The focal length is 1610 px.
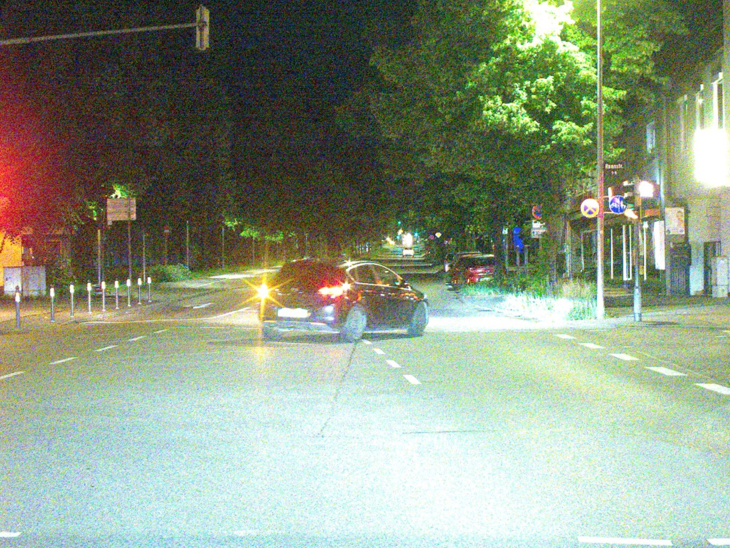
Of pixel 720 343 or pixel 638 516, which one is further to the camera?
pixel 720 343

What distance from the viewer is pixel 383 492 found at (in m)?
10.1

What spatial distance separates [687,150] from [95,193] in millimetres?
21506

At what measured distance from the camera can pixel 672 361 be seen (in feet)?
75.6

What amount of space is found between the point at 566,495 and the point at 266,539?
2.53 metres

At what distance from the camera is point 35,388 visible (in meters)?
17.6

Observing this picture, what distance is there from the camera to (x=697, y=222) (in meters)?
51.3

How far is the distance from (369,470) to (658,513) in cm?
235

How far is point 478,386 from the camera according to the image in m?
18.8

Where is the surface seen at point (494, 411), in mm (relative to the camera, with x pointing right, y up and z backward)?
(1255, -1316, -15613)

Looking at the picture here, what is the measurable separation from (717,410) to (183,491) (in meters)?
7.33

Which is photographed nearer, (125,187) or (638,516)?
(638,516)

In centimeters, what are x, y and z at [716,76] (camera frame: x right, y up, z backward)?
(1000, 558, -4590)

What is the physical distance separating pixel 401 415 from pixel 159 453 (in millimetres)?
3488

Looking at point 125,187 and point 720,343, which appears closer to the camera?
point 720,343

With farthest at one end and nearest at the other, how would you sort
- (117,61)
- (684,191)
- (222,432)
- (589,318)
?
1. (117,61)
2. (684,191)
3. (589,318)
4. (222,432)

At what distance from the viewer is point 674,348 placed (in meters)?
26.4

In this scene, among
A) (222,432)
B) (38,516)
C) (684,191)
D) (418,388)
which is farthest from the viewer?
(684,191)

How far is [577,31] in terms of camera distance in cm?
3996

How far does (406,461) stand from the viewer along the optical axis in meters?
11.7

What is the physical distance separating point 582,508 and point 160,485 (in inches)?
109

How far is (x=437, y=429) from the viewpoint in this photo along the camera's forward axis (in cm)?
1390

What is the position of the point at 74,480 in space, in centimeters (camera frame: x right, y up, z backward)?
(-196, -138, -1084)
